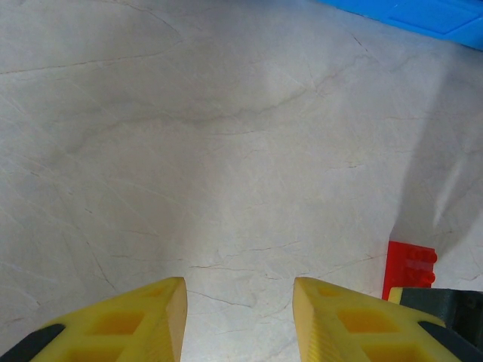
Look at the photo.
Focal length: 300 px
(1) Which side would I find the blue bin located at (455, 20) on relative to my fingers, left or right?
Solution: right
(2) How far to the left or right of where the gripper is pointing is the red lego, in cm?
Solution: right by 14.3 centimeters
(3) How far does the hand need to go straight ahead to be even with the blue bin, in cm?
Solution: 20.3 centimeters
